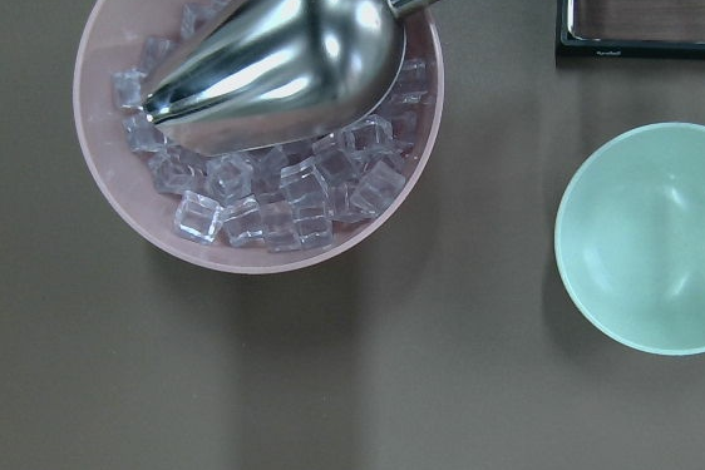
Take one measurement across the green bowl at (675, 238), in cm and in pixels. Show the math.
Real size ≈ 13.6 cm
Edges: (673, 123), (673, 354)
Size in the image = 354 − 123 = 231 px
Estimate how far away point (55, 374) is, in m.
0.41
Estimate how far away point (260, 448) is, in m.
0.40
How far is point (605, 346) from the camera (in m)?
0.39
